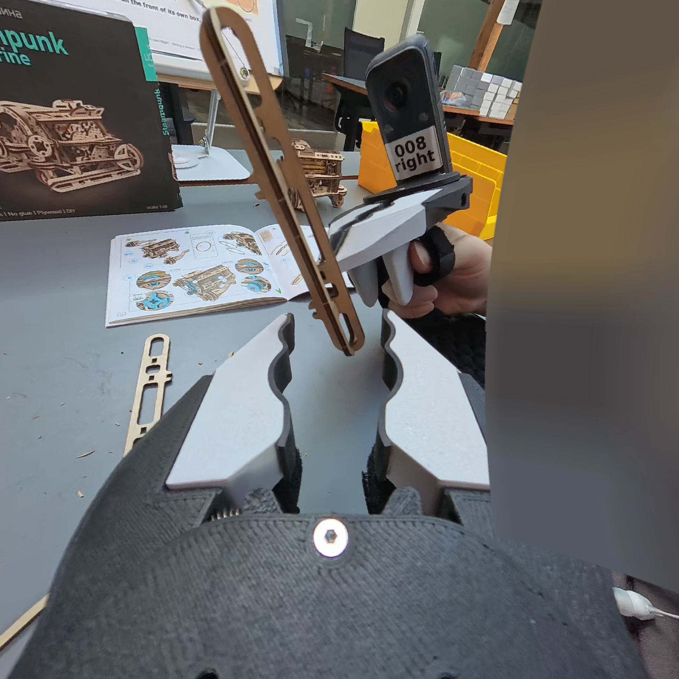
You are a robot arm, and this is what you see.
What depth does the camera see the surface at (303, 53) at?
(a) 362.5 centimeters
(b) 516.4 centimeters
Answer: (a) 362.5 centimeters
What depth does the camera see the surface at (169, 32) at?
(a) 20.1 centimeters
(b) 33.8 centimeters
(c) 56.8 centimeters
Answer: (b) 33.8 centimeters
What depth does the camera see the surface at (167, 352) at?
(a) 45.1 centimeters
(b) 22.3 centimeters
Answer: (b) 22.3 centimeters
